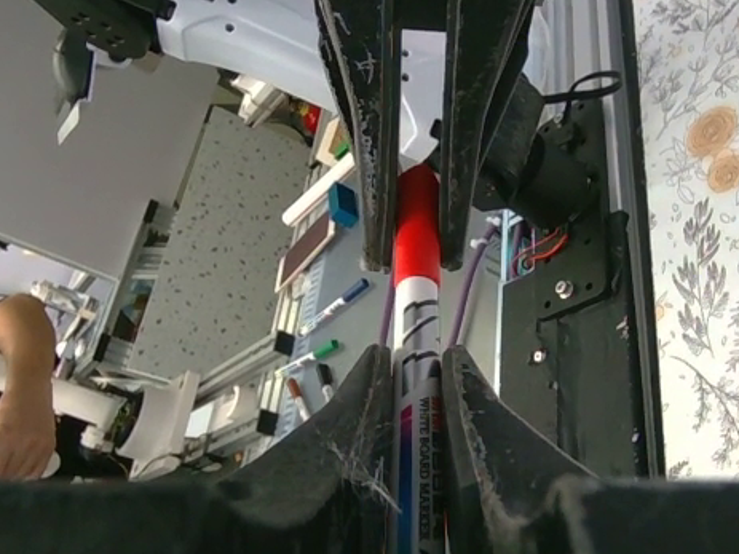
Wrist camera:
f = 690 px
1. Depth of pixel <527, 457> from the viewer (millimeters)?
83
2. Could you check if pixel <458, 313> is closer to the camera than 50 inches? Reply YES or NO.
YES.
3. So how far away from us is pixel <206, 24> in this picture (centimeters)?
44.1
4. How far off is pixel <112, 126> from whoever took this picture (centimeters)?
242.1
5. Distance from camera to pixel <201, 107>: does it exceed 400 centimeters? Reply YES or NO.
NO.
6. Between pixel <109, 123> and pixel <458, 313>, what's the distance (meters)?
2.133
